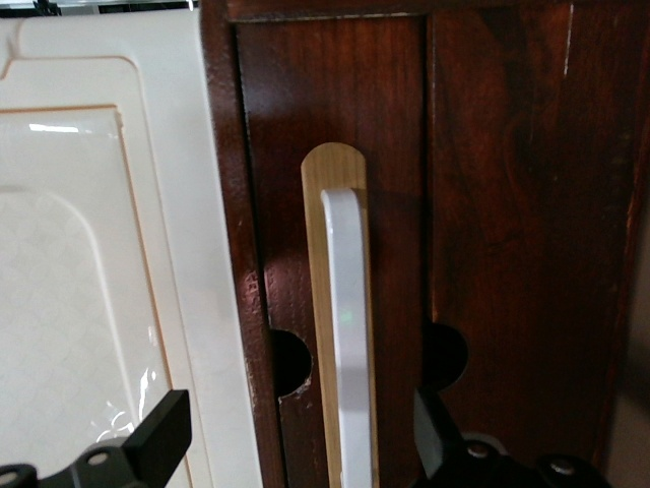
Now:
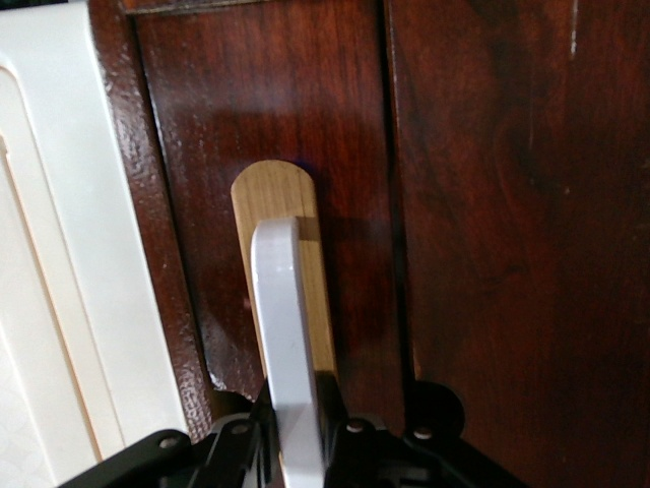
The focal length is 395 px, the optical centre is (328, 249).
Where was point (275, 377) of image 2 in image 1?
[338, 307]
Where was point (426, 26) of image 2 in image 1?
[459, 47]
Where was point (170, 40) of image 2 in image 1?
[263, 44]
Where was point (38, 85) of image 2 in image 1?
[154, 74]
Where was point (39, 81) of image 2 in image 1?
[155, 71]
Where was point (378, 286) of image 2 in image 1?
[408, 246]
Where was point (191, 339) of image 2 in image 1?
[255, 284]
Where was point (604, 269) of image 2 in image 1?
[580, 240]
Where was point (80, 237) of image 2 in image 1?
[173, 197]
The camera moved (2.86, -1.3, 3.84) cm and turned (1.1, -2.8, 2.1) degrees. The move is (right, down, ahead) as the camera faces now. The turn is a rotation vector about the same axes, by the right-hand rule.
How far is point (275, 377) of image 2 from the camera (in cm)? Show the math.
In image 1: (338, 307)
Lens distortion: small
With the camera's turn undone = (338, 307) rotated by (-1.1, 2.8, -2.1) degrees = (360, 314)
Parallax in x = 360 − 275 = 85 px
Pixels from centre = 360 − 328 = 32 px
Depth = (focal length × move right − pixels from centre × move ahead) ÷ parallax = (395 × 2.86 − 32 × 3.84) ÷ 85 = (1129.7 − 122.88) ÷ 85 = 1006.82 ÷ 85 = 11.8 cm
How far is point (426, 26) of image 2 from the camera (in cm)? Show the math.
In image 1: (459, 47)
Lens distortion: small
With the camera's turn undone = (459, 47) rotated by (-1.1, 2.8, -2.1) degrees = (472, 48)
Parallax in x = 472 − 426 = 46 px
Pixels from centre = 472 − 328 = 144 px
Depth = (focal length × move right − pixels from centre × move ahead) ÷ parallax = (395 × 2.86 − 144 × 3.84) ÷ 46 = (1129.7 − 552.96) ÷ 46 = 576.74 ÷ 46 = 12.5 cm
